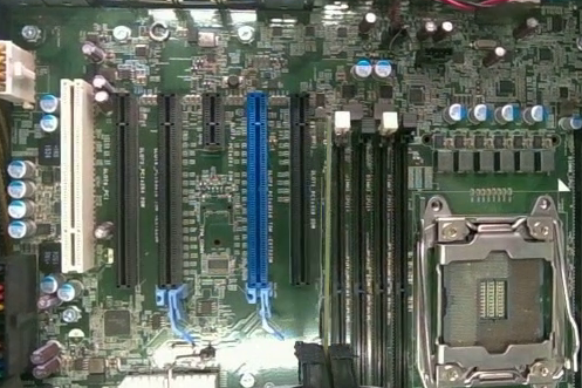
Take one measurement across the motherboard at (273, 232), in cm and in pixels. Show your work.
Physical span ≈ 27.3 cm
Edges: (16, 234), (577, 230)
Span in the image = √((577 − 16)² + (234 − 230)²) = 561 px
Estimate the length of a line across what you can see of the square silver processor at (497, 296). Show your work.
Physical span ≈ 8.3 cm
Edges: (497, 217), (497, 385)
Span in the image = 385 − 217 = 168 px
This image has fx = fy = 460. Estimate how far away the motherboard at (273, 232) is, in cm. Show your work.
Depth = focal length × physical span ÷ span in the image = 460 × 27.3 ÷ 561 = 22.4 cm
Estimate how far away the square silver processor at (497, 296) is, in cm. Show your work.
Depth = focal length × physical span ÷ span in the image = 460 × 8.3 ÷ 168 = 22.7 cm
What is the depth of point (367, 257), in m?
0.23
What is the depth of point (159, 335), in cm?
22.1
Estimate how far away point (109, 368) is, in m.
0.22
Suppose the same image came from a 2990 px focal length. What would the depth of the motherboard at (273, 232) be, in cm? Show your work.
Depth = focal length × physical span ÷ span in the image = 2990 × 27.3 ÷ 561 = 145.5 cm
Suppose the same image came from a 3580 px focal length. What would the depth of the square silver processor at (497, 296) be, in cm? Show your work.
Depth = focal length × physical span ÷ span in the image = 3580 × 8.3 ÷ 168 = 176.9 cm
